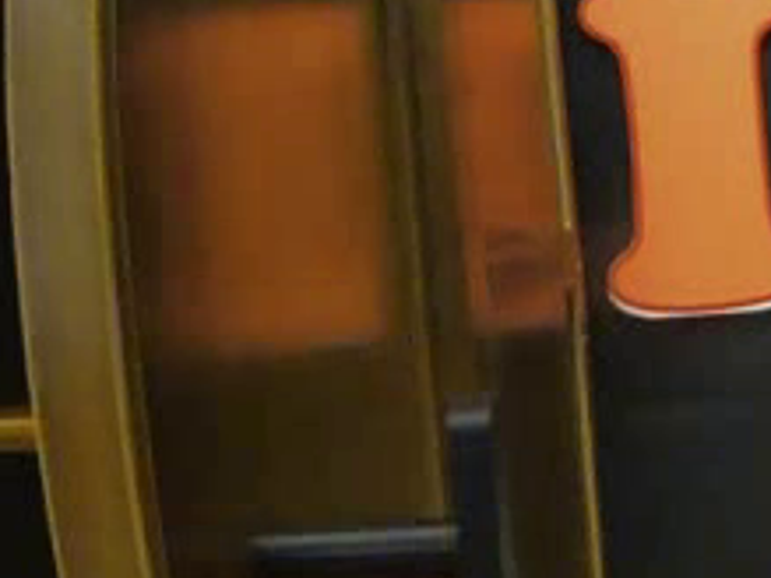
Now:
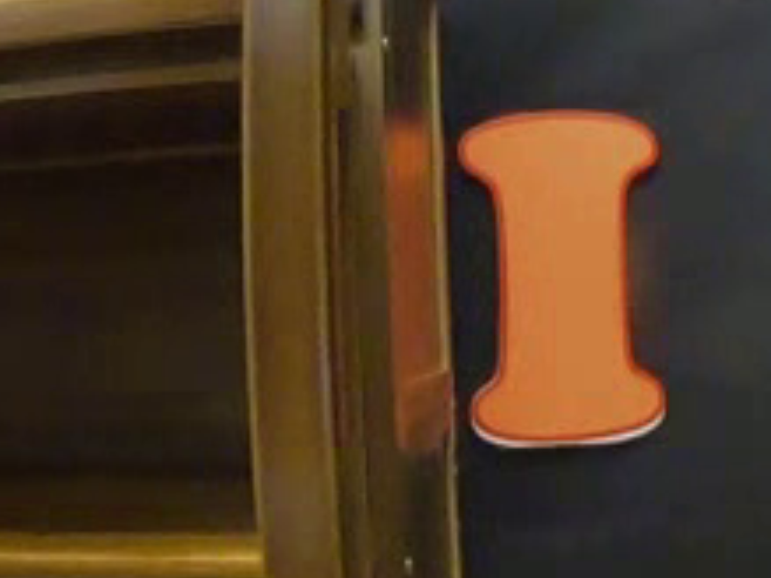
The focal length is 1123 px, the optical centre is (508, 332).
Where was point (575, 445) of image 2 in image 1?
[719, 314]
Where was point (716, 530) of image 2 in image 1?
out of view
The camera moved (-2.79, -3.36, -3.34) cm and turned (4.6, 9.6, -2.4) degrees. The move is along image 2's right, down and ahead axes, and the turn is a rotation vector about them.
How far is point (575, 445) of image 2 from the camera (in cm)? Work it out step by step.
Same point in image 1: (719, 314)
Lens distortion: too large to triangulate
Estimated depth ≈ 72.8 cm
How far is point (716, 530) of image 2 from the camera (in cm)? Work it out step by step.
Same point in image 1: out of view, so can't triangulate
Estimated depth ≈ 72.6 cm
